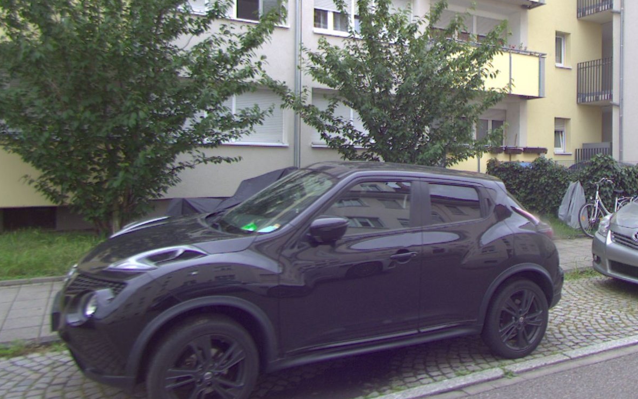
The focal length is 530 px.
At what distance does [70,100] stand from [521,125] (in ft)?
40.9

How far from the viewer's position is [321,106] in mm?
11040

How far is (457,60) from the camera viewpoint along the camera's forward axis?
37.4ft

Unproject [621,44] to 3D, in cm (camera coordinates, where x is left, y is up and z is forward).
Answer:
(-919, 451, 1468)

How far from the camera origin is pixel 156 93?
34.1 ft

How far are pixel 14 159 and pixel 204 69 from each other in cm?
427

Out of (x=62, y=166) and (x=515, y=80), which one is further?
(x=515, y=80)

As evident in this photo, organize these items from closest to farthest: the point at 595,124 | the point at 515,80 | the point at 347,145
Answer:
the point at 347,145
the point at 515,80
the point at 595,124

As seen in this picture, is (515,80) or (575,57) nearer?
(515,80)

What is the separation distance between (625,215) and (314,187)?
14.7 ft

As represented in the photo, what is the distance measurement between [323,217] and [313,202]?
0.47 feet

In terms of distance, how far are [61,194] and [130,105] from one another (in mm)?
3653

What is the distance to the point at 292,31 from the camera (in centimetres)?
1279

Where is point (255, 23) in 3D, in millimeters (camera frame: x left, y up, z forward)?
(1016, 2750, 8688)

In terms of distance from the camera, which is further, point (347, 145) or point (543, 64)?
point (543, 64)

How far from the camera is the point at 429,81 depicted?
36.6 ft

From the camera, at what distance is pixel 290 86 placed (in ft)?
36.1

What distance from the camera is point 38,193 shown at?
34.6 ft

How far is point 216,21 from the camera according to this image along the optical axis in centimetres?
1039

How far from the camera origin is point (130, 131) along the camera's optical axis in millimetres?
8470

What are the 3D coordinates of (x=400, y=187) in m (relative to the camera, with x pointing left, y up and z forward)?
(-0.65, 0.09, 4.16)

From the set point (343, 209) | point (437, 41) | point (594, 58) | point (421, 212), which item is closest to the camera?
point (421, 212)

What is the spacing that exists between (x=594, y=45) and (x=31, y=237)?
17004 mm
